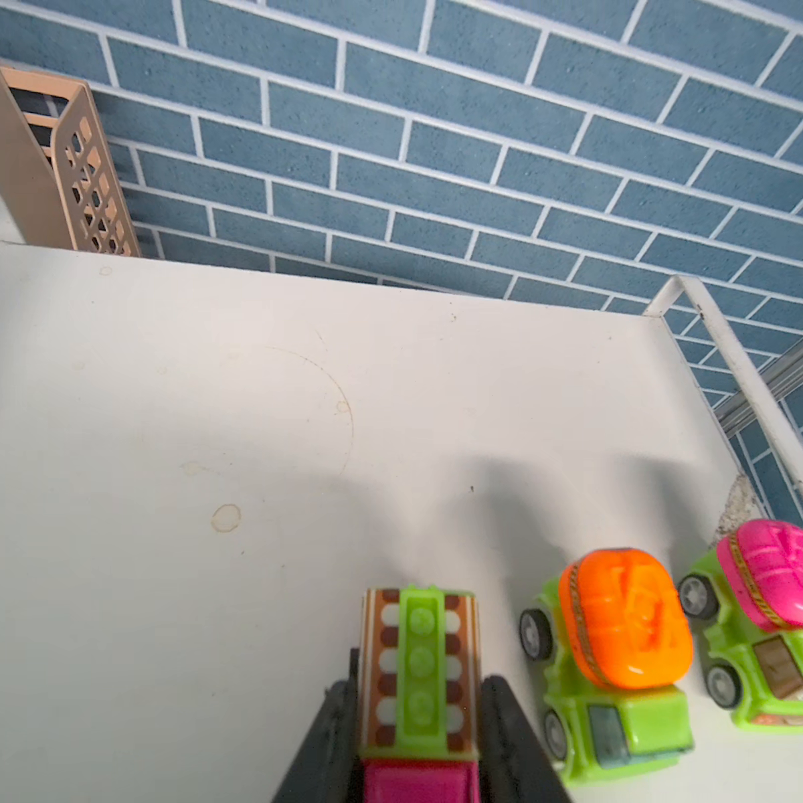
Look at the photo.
Distance between end-effector fingertips and the pink-drum truck at (783, 583)?
Approximately 105 mm.
What's the left-right separation from the fingertips to the orange-drum truck at (621, 619)?
46 mm to the right or so.
How distant is the white shelves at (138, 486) from the gripper fingertips?
roughly 95 mm
What is the two-direction offset between the gripper axis and the toy truck at (421, 645)?
Shift 0 mm to the right and 21 mm up.
vertical distance from gripper axis to the orange-drum truck at (621, 619) (end-effector frame)?
Should be 6 mm up.
What is the depth value of the toy truck at (421, 645)?
79 mm.
